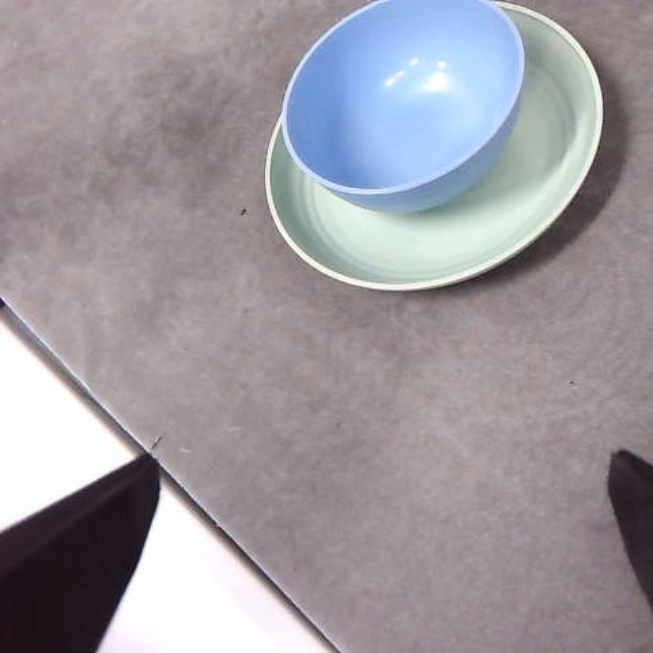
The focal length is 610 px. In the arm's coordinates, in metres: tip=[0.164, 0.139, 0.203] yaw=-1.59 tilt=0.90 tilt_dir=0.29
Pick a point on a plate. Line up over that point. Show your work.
Plate: pixel (483, 231)
Where the gripper would land: (525, 565)
Error right in the picture ≈ -0.004 m
Error up in the picture ≈ 0.172 m
Picture right, in the arm's axes = (cos(yaw), sin(yaw)) = (cos(-1.59), sin(-1.59)) = (-0.019, -1.000)
Picture up, in the arm's axes = (-sin(yaw), cos(yaw)) = (1.000, -0.019)
Move = error right · picture right + error up · picture up = -0.004 · (-0.019, -1.000) + 0.172 · (1.000, -0.019) = (0.172, 0.001) m
Goal = tip + move = (0.164, 0.139) + (0.172, 0.001) = (0.336, 0.140) m
Length of the move = √(0.172² + 0.001²) = 0.172 m
Lined up before the move (within 0.02 m)? 0.172 ≥ 0.02, so no
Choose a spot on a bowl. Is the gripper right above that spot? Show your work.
Bowl: pixel (404, 104)
Where the gripper would land: (525, 565)
Error right in the picture ≈ -0.044 m
Error up in the picture ≈ 0.267 m
Picture right, in the arm's axes = (cos(yaw), sin(yaw)) = (cos(-1.59), sin(-1.59)) = (-0.019, -1.000)
Picture up, in the arm's axes = (-sin(yaw), cos(yaw)) = (1.000, -0.019)
Move = error right · picture right + error up · picture up = -0.044 · (-0.019, -1.000) + 0.267 · (1.000, -0.019) = (0.268, 0.039) m
Goal = tip + move = (0.164, 0.139) + (0.268, 0.039) = (0.432, 0.178) m
Length of the move = √(0.268² + 0.039²) = 0.271 m
Lined up (within 0.02 m)? 0.271 ≥ 0.02, so no
